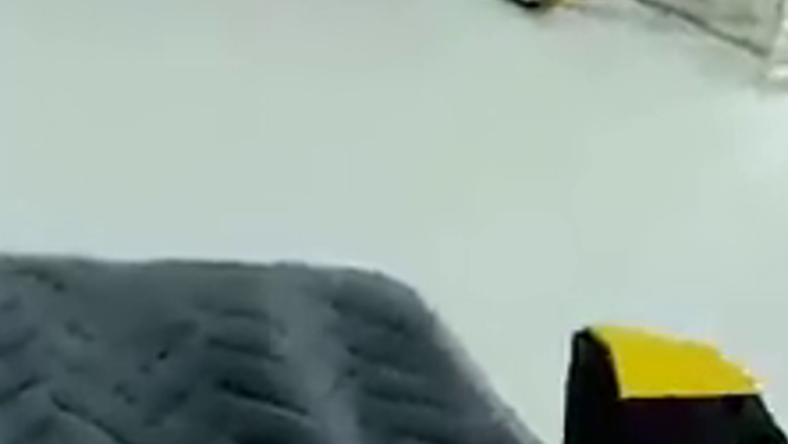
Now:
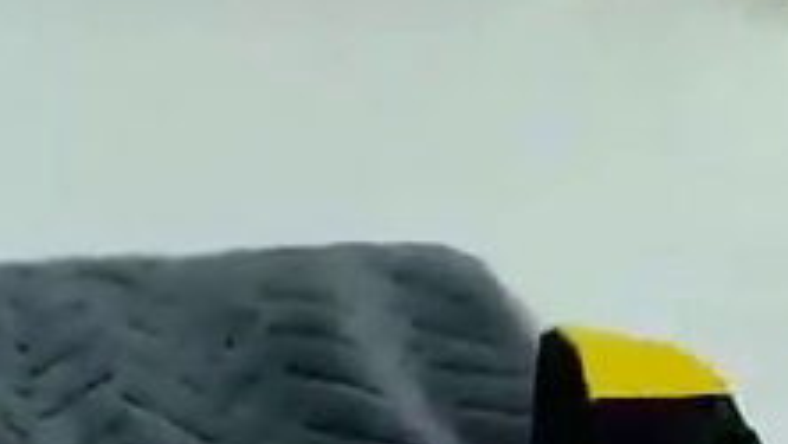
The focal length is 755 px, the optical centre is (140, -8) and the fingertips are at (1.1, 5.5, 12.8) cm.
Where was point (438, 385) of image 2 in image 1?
[371, 412]
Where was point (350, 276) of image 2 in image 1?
[285, 296]
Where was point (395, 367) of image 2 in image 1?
[328, 391]
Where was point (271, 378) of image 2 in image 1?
[203, 393]
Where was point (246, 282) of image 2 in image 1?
[181, 294]
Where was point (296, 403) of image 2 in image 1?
[227, 418]
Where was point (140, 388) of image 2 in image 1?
[72, 395]
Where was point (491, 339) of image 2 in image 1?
[420, 370]
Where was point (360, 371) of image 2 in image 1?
[292, 392]
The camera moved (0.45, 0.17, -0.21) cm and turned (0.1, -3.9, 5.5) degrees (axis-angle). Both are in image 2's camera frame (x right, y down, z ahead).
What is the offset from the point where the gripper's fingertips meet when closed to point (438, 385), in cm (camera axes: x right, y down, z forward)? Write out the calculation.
Match in image 1: (371, 412)
Lens distortion: too large to triangulate
Estimated depth ~ 17.7 cm
Right of the camera ~ 8.3 cm
Down from the camera ~ 10.9 cm
Offset = (right, down, depth) - fingertips = (8.3, 10.9, 17.7) - (1.1, 5.5, 12.8) = (7.2, 5.4, 4.9) cm
Is that point where the fingertips would close? no
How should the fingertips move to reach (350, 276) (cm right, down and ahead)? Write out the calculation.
Match in image 1: (285, 296)
Lens distortion: too large to triangulate
Estimated depth ~ 23.4 cm
Right of the camera ~ 7.0 cm
Down from the camera ~ 9.5 cm
Offset = (right, down, depth) - fingertips = (7.0, 9.5, 23.4) - (1.1, 5.5, 12.8) = (5.9, 4.0, 10.6) cm
Is that point where the fingertips would close? no
